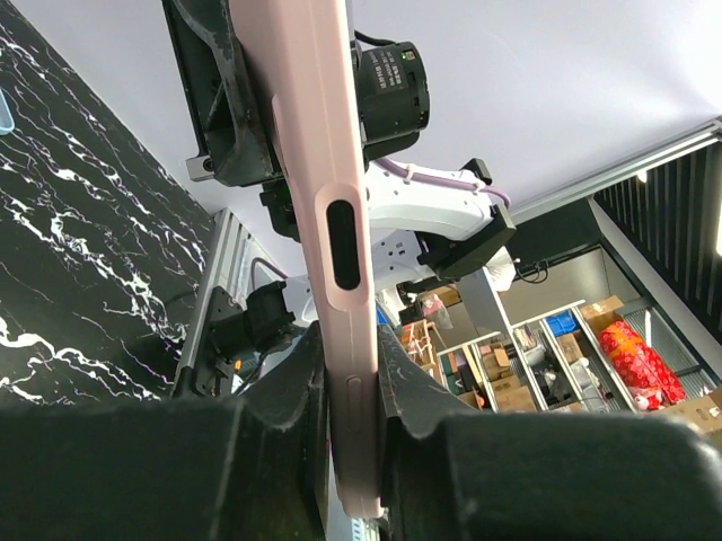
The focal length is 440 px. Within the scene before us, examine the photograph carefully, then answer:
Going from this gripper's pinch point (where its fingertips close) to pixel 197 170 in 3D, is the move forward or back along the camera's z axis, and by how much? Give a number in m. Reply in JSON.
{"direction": "forward", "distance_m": 0.042}

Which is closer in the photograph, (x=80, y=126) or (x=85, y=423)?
(x=85, y=423)

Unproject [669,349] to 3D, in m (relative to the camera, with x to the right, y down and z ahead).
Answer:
(2.802, 0.689, 3.973)

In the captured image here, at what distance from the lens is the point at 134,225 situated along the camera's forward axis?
0.596m

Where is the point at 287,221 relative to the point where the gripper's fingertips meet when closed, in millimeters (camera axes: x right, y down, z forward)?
(-53, -58, 171)

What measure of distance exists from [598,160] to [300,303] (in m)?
0.680

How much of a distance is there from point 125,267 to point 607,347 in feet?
13.165

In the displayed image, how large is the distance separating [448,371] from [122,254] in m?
4.028

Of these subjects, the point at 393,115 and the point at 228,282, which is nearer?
the point at 393,115

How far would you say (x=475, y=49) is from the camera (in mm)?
706

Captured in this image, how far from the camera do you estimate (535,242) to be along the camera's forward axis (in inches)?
41.42

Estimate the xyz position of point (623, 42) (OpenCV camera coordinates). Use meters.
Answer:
(0.429, -0.383, 0.716)

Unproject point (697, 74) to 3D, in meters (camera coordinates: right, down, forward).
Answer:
(0.589, -0.351, 0.765)

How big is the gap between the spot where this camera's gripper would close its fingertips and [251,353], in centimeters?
52.1

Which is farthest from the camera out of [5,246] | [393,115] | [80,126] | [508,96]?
[508,96]

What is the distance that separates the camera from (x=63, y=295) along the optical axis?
1.484 feet

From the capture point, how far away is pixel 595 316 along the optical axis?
402.1 centimetres

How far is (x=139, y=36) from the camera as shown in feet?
2.104

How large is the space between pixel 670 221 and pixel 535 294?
1.318 meters

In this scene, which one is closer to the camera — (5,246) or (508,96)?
(5,246)

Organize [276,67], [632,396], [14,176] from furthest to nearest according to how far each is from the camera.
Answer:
[632,396] → [14,176] → [276,67]

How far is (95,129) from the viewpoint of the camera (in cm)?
59.9

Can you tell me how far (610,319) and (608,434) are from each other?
456.9 centimetres

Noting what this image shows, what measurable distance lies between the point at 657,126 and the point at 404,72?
79.2 centimetres

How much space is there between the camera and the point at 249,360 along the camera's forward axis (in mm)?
660

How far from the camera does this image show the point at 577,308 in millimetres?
4148

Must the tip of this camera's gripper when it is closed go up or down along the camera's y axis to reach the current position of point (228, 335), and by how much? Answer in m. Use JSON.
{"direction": "down", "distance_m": 0.067}
